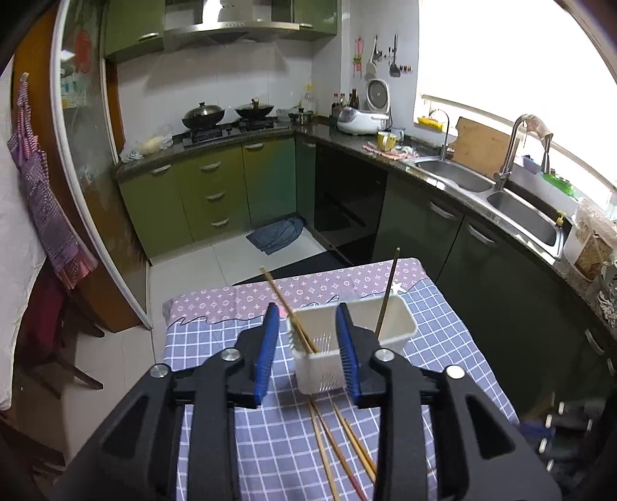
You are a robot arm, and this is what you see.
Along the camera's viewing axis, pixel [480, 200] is 0.688 m out.
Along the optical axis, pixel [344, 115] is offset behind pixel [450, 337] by 0.961 m.
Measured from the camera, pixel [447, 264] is 0.835 m away.
